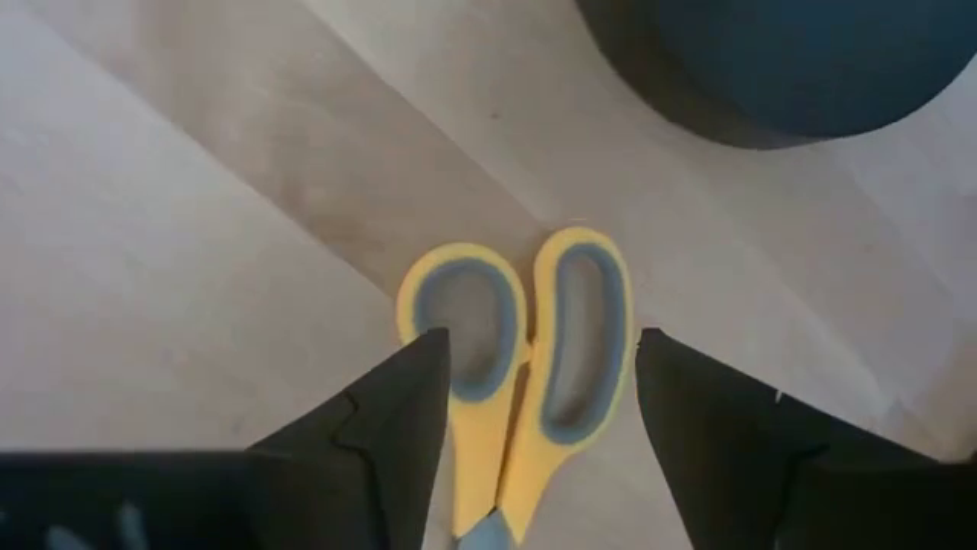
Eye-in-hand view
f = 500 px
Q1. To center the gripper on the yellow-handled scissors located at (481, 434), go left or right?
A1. left

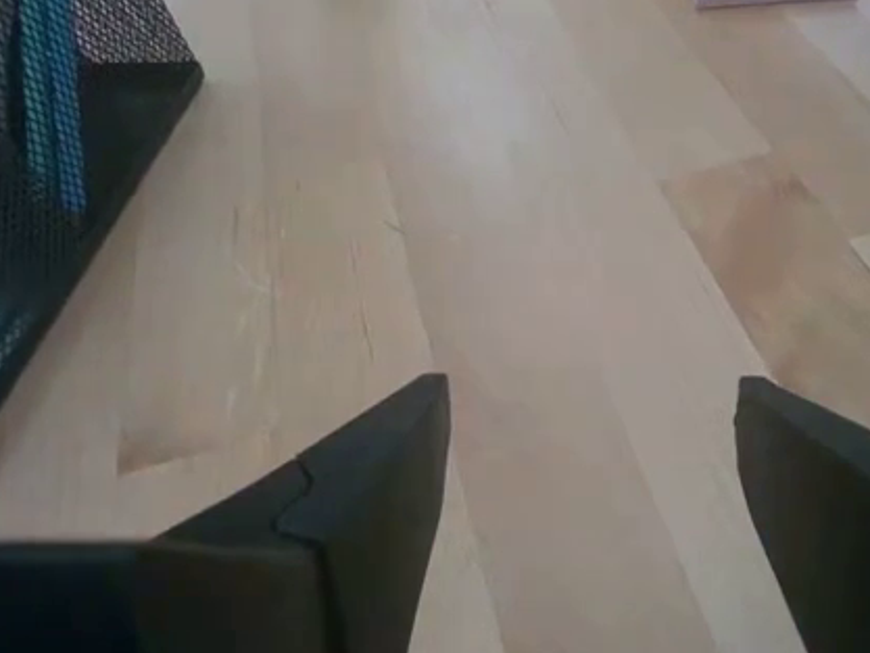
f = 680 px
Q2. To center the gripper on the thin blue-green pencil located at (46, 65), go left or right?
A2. left

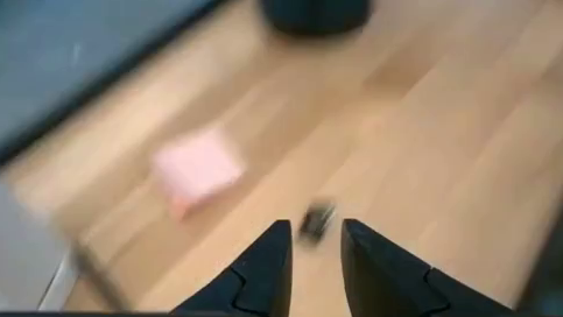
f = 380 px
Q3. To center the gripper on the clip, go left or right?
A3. right

